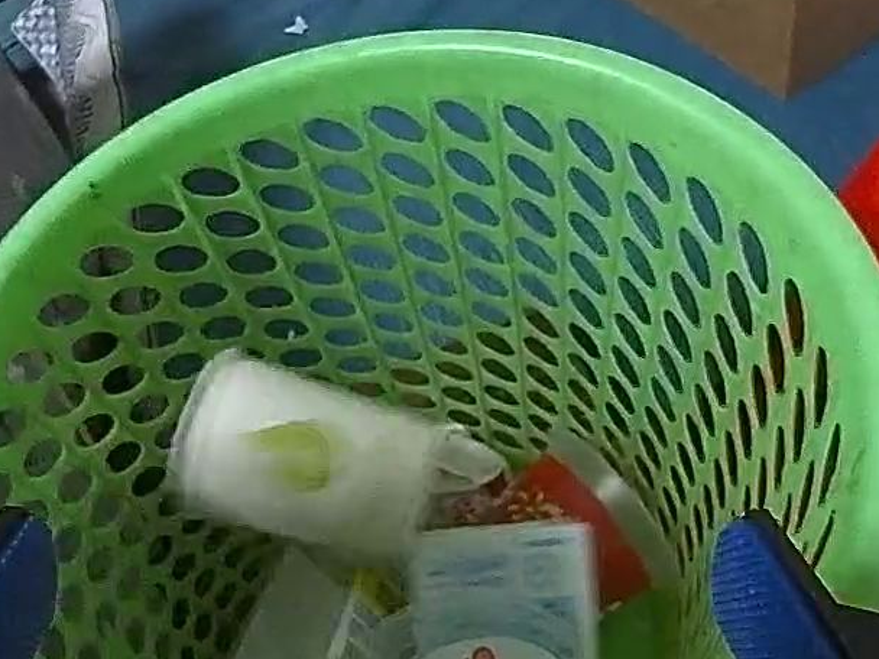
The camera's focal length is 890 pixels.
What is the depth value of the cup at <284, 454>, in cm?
30.8 cm
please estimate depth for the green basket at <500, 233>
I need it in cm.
33.5 cm
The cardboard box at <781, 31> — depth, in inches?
22.9 in
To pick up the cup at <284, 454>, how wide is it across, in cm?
5.6 cm
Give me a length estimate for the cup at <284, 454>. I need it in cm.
9.4 cm
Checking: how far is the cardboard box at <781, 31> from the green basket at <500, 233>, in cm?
38.3 cm
